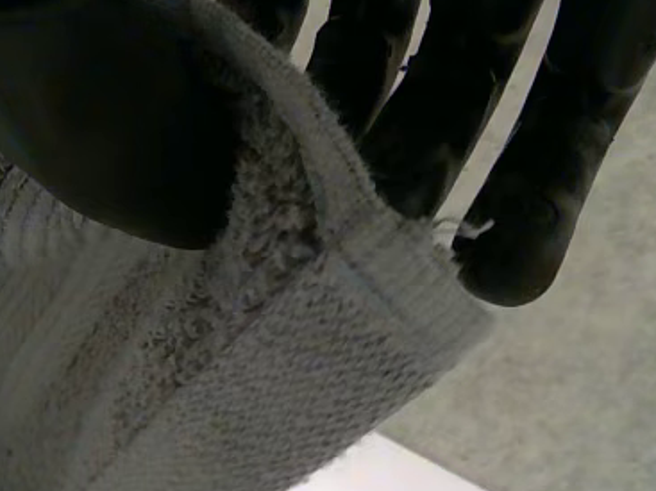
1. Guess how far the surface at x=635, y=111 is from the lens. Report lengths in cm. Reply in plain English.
The surface at x=635, y=111 appears at a camera distance of 65.6 cm.
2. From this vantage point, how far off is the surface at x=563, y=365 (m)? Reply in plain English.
The surface at x=563, y=365 has a depth from the camera of 0.677 m.
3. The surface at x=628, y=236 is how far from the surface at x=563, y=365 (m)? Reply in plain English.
The direct distance between the surface at x=563, y=365 and the surface at x=628, y=236 works out to 0.132 m.
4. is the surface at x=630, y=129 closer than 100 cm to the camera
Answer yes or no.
yes
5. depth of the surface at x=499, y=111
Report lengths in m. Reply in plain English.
The distance between the lens and the surface at x=499, y=111 is 0.661 m.
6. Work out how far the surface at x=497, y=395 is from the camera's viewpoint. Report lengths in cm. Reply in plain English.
In this image, the depth of the surface at x=497, y=395 is roughly 68.3 cm.
